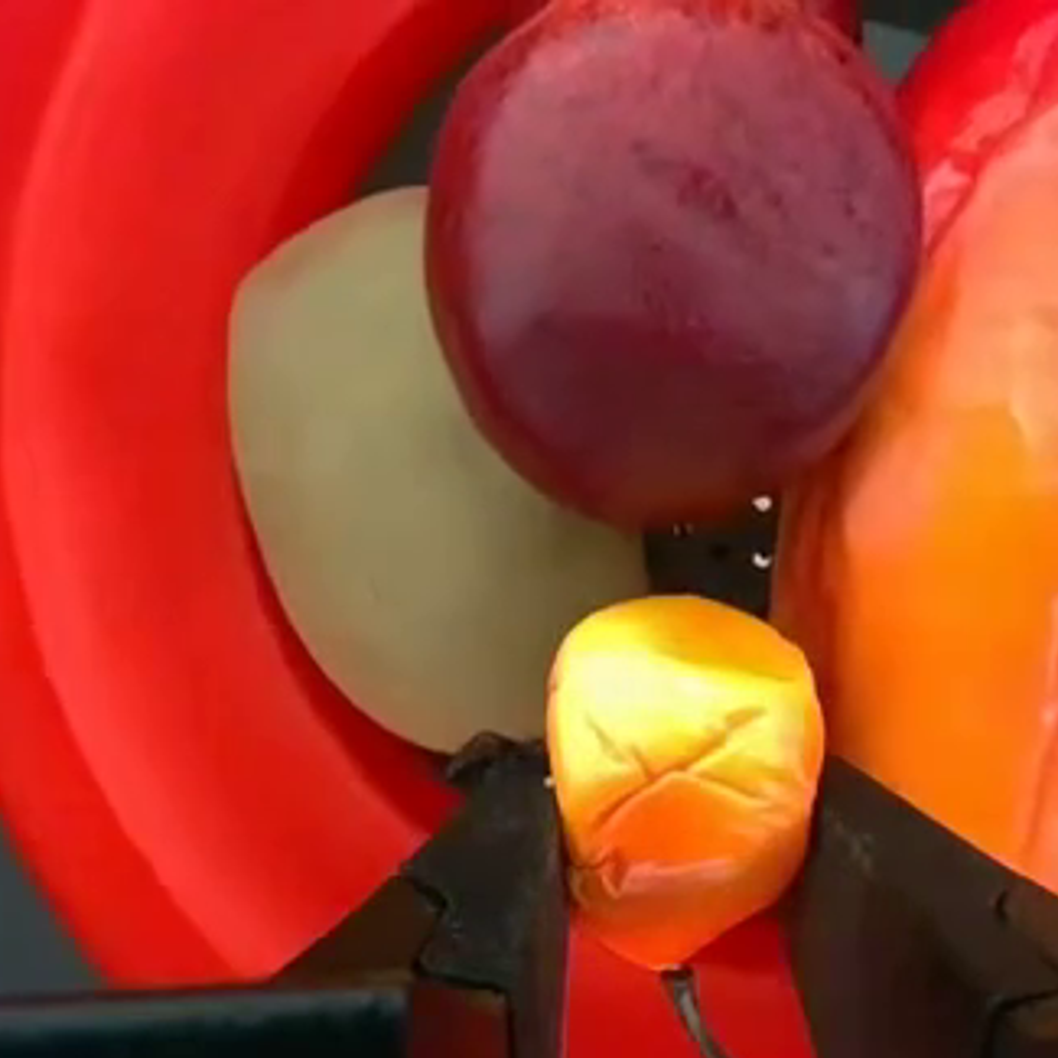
Q: Please tell me the depth of the small yellow-orange fruit at <685, 776> as seen from the camera.
A: 9.0 cm
Q: Need depth of the dark red ball at <675, 262> from the camera.
A: 8.5 cm
Q: How far should the jaws open to grab the small yellow-orange fruit at <685, 776>?
A: 2.3 cm
Q: The length of the small yellow-orange fruit at <685, 776> is what?
A: 3.4 cm
